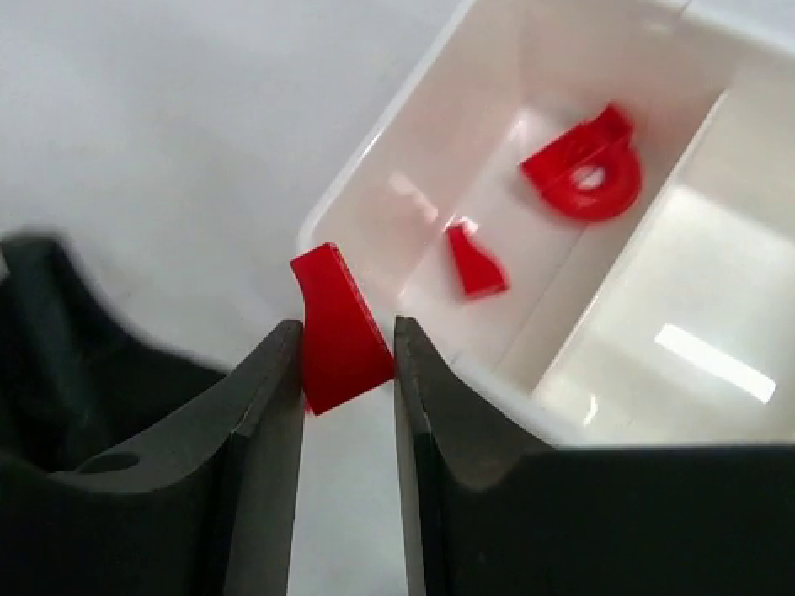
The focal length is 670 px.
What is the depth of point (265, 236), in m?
0.328
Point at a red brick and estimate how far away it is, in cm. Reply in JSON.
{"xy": [334, 310], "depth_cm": 14.0}
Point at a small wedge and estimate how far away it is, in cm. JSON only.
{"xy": [474, 260], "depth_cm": 28.5}
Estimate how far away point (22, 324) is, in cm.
16.9
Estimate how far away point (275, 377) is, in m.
0.106
